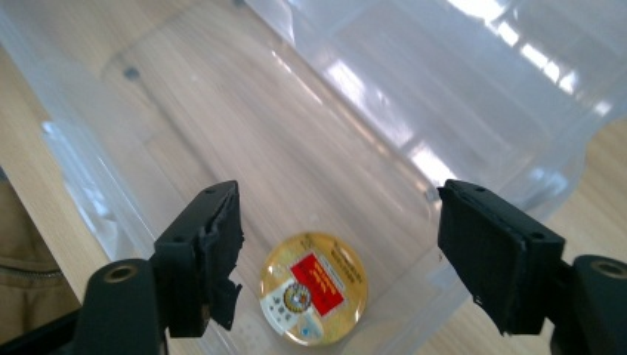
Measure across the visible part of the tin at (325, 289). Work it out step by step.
True span ~ 6.6 cm
Opposite edges: (261, 289), (367, 289)
Span in the image = 367 - 261 = 106 px
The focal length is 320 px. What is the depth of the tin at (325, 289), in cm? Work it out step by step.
Distance = focal length * true span / span in the image = 320 * 6.6 / 106 = 19.9 cm
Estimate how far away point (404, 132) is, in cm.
25.7
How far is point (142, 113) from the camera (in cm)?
27.1
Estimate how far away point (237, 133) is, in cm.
26.2
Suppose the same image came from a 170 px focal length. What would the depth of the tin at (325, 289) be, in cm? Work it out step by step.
Distance = focal length * true span / span in the image = 170 * 6.6 / 106 = 10.6 cm
